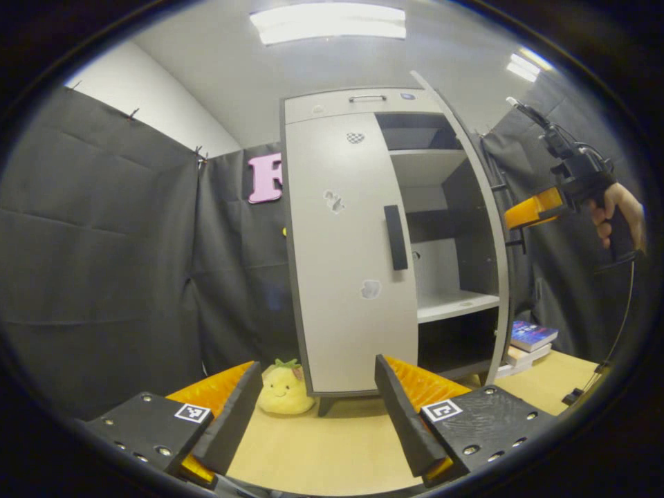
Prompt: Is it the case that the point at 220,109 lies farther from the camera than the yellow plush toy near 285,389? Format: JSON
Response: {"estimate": true}

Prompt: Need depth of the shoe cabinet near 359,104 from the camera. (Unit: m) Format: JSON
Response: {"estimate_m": 0.522}

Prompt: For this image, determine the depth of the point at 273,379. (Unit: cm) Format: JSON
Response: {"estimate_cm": 52.7}

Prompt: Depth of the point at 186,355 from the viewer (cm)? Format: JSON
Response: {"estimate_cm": 76.4}

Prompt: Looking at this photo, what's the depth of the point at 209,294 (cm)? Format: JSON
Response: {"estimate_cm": 97.2}

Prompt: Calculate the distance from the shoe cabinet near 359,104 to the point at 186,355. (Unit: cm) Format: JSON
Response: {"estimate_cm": 133.6}

